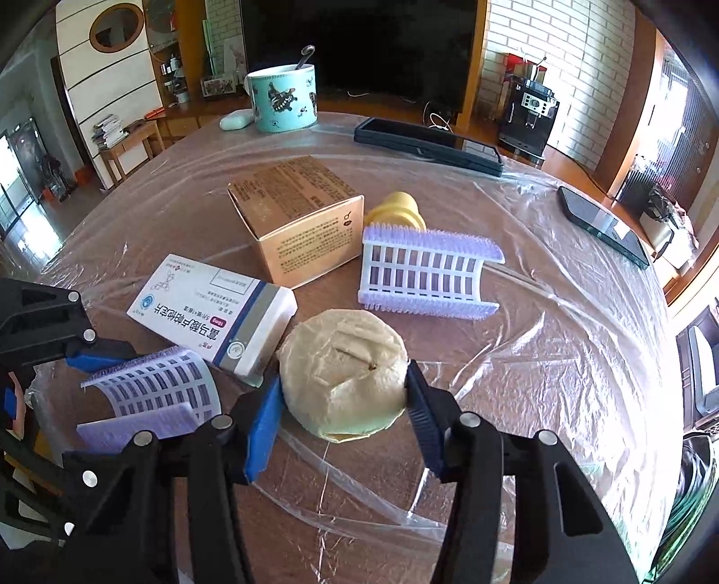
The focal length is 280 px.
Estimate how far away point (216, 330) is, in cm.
12.1
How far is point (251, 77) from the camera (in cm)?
23.0
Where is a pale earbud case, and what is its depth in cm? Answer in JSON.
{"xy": [235, 118], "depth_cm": 30.1}
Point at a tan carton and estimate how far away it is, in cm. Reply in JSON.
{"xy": [302, 216], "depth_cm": 12.1}
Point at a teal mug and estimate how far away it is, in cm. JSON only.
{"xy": [282, 96], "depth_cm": 24.6}
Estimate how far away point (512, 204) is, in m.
0.207
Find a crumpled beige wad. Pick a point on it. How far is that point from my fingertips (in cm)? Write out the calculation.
Where the fingertips would meet: at (347, 378), depth ≈ 12.9 cm
Crumpled beige wad: at (343, 381), depth ≈ 9.9 cm
Ahead = object depth - fingertip depth = 9.9 - 12.9 = -3.0 cm
Right of the fingertips ≈ -0.2 cm
Down from the fingertips ≈ -0.7 cm
Straight-line distance = √(ahead² + right² + down²) = √((-3.0)² + (-0.2)² + (-0.7)²) = 3.1 cm
